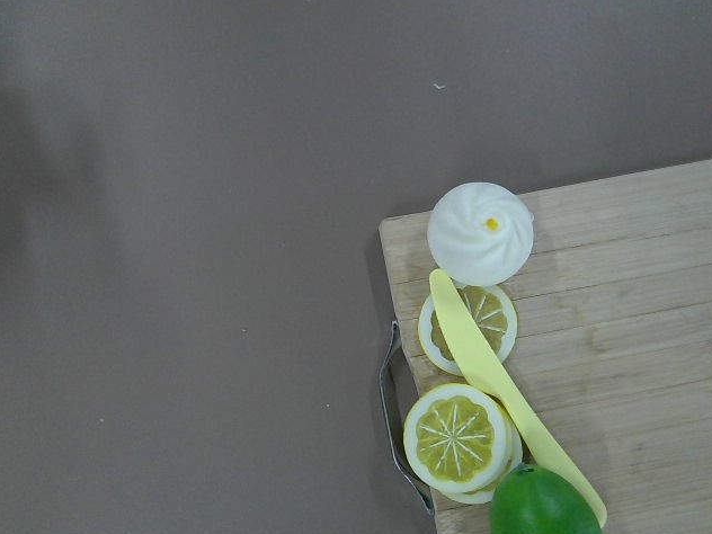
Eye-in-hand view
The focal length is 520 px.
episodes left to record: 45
1. How far off is the yellow utensil at (492, 379) from whoever took this picture?
It's roughly 0.299 metres from the lens.
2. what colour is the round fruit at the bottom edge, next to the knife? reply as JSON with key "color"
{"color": "green"}
3. How far off is the white bun at (480, 231) from whoever took this picture?
0.279 metres.
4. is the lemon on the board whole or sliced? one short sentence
The lemon is sliced into rounds.
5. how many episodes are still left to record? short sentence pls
There are 45 episodes left to record.
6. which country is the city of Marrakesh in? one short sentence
Marrakesh is in Morocco.
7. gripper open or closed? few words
can't tell, gripper not in view
8. Tell me how far into the scene the point at (263, 358) sits, measured from the camera.
It's roughly 0.320 metres from the lens.
